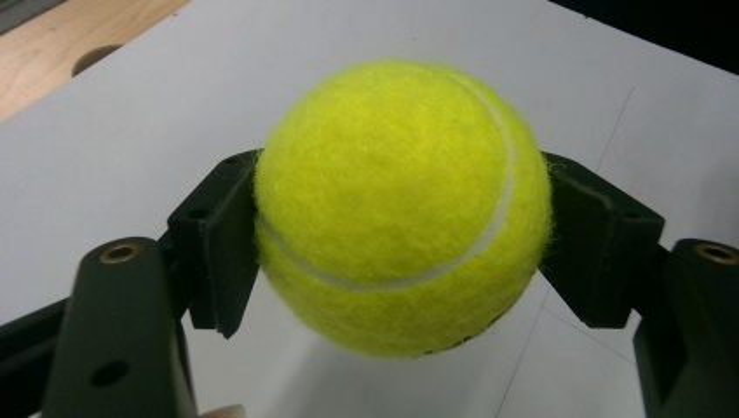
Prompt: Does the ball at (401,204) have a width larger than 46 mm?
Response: Yes

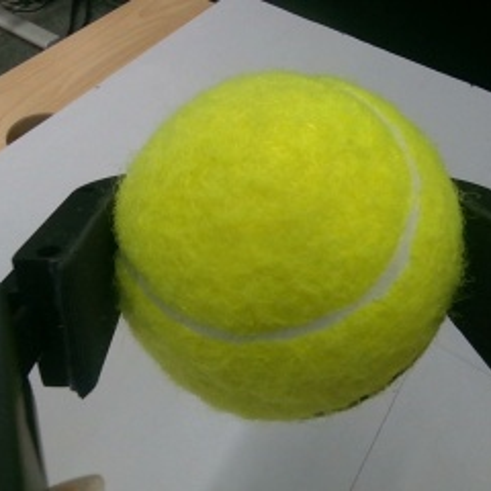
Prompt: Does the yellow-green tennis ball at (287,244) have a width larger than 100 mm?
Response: No

